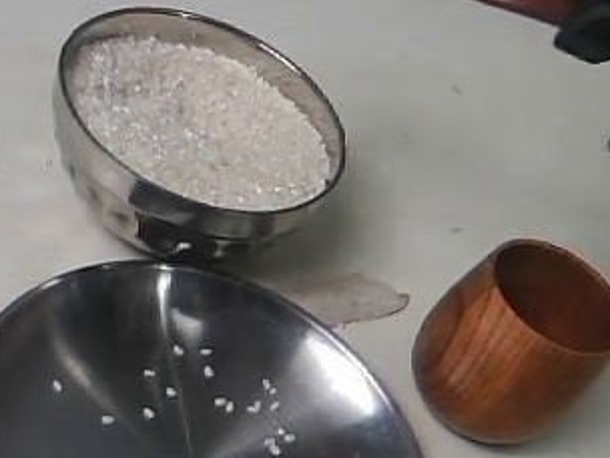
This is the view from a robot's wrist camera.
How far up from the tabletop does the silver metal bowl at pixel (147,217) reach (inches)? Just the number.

2.5

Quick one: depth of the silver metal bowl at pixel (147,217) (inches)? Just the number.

16.6

